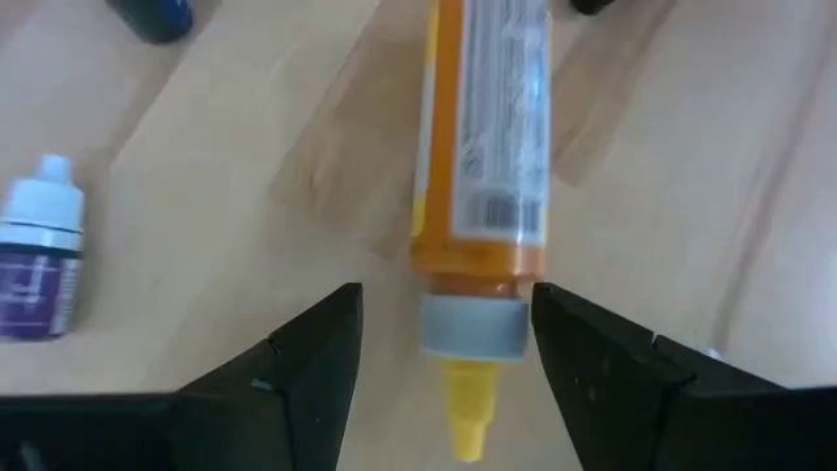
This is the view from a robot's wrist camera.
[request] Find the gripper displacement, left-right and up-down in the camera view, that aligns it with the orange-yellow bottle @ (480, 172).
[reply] Right: 0.4cm, up: 3.4cm
